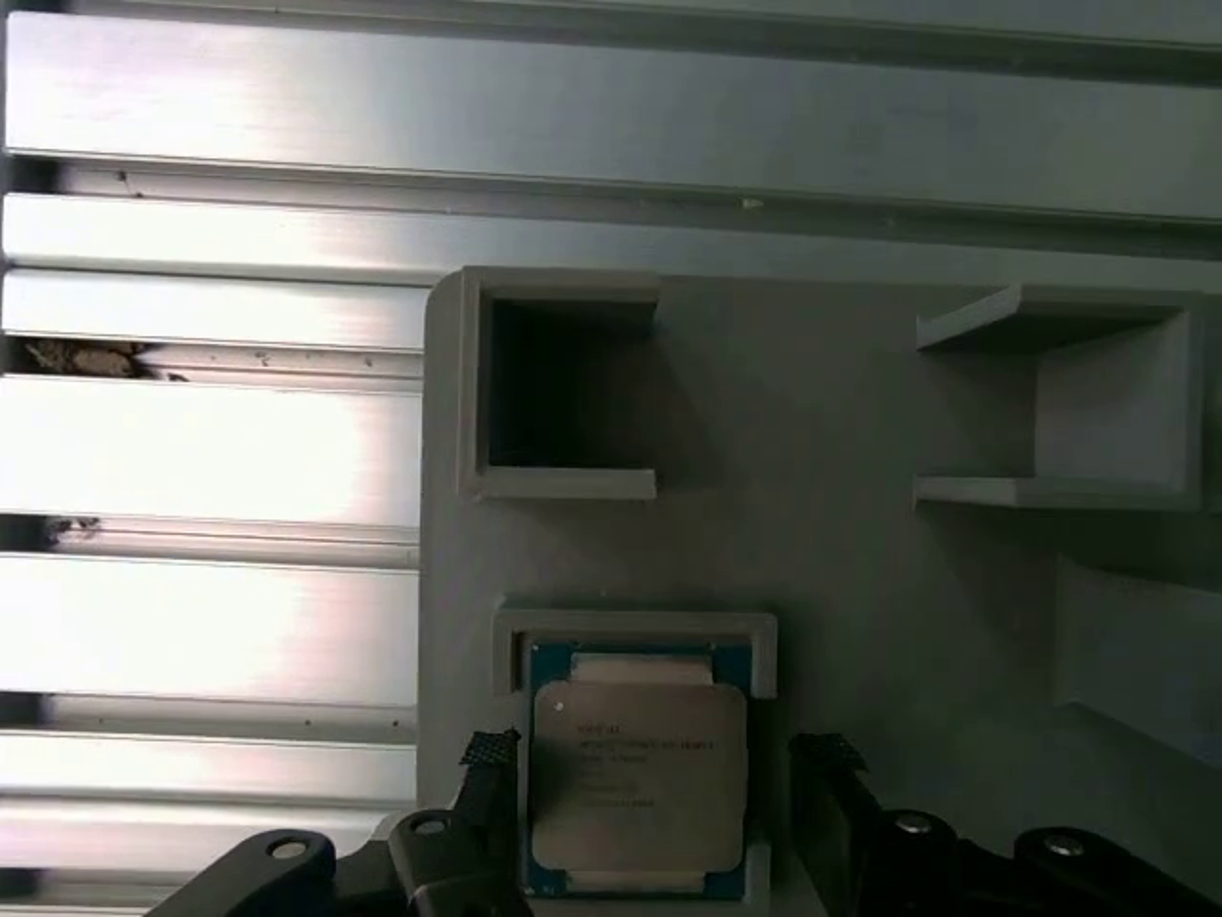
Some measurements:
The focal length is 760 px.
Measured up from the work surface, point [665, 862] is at 0.022 m.
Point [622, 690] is 0.022 m above the work surface.
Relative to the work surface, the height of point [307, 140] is 0.000 m.
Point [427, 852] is 0.072 m above the work surface.
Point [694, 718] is 0.022 m above the work surface.
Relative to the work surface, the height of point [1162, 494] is 0.046 m.
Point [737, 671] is 0.018 m above the work surface.
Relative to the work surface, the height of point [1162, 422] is 0.042 m.
